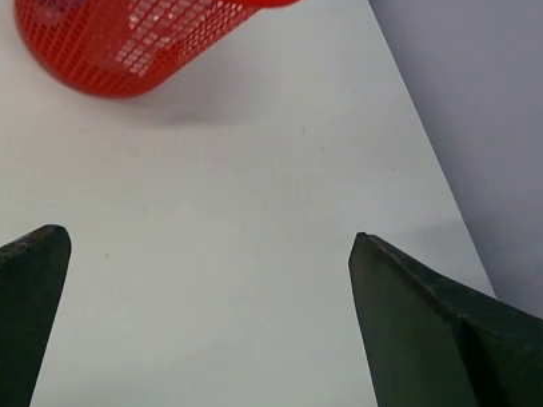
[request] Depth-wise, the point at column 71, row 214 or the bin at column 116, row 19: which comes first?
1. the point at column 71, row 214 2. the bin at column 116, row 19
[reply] 2. the bin at column 116, row 19
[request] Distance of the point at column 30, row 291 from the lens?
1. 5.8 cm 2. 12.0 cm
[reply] 2. 12.0 cm
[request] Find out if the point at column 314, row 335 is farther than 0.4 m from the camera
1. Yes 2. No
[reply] 1. Yes
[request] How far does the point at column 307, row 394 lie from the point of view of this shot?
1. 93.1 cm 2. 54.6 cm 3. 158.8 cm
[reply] 2. 54.6 cm
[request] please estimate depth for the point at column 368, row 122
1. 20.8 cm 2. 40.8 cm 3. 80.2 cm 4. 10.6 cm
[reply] 3. 80.2 cm
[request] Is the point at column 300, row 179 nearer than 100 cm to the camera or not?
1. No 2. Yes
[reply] 2. Yes
